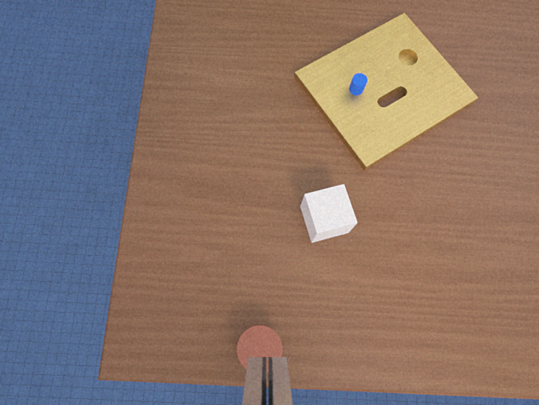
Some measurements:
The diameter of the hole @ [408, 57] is 0.7 in.
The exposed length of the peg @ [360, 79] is 0.6 in.
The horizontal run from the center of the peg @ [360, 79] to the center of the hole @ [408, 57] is 2.4 in.
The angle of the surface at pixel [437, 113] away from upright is 90°.
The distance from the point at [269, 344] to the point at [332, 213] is 4.2 in.
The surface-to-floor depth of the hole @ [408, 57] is 0.3 in.
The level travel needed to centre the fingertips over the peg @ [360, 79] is 9.8 in.
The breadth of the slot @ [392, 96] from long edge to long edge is 0.4 in.
